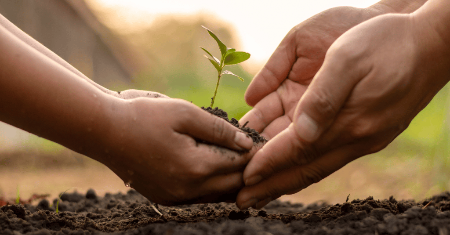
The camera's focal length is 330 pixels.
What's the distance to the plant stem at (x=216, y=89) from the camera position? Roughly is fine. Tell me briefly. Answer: Roughly 311 millimeters.
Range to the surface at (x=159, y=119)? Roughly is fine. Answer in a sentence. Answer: It's about 224 millimeters away.
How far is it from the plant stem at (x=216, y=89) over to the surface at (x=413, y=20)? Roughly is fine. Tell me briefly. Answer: Roughly 166 millimeters.
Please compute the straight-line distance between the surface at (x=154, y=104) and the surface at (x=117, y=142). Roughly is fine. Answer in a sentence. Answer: They're about 35 millimeters apart.
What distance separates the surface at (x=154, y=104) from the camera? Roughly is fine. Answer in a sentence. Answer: The depth is 229 millimeters.
